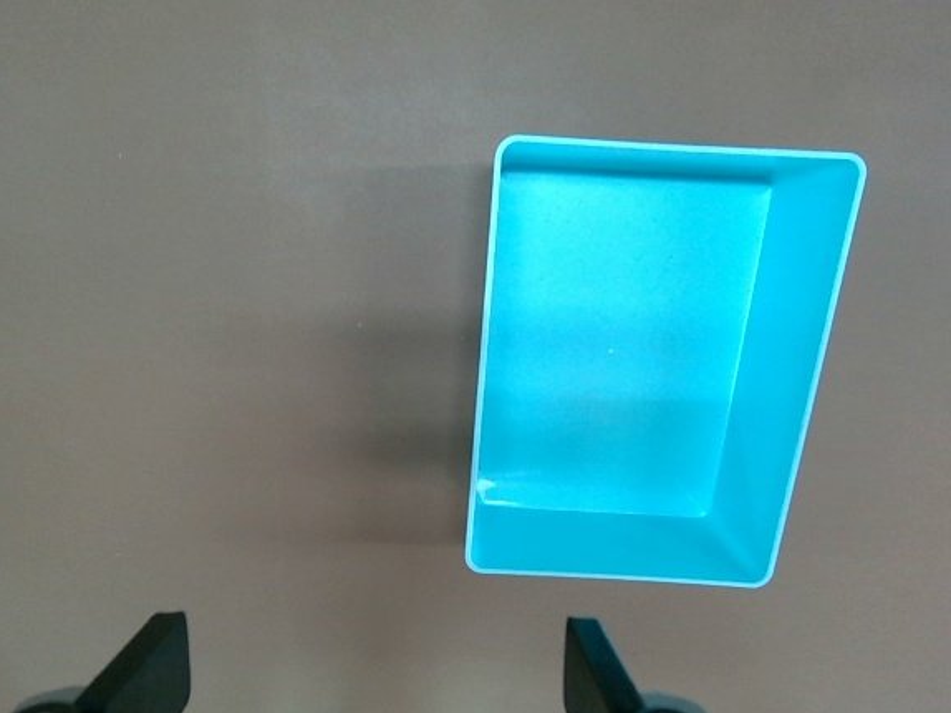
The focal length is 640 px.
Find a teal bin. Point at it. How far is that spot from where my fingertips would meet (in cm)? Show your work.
Where the fingertips would meet: pixel (382, 634), depth ≈ 16.4 cm
Teal bin: pixel (665, 274), depth ≈ 52.8 cm
Ahead = object depth − fingertip depth = 52.8 − 16.4 = 36.4 cm
Right of the fingertips ≈ 20.9 cm
Down from the fingertips ≈ -16.4 cm
Total distance = √(ahead² + right² + down²) = √(36.4² + 20.9² + (-16.4)²) = 45.1 cm
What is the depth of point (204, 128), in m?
0.508
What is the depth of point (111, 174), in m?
0.520
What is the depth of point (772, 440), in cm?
49.4
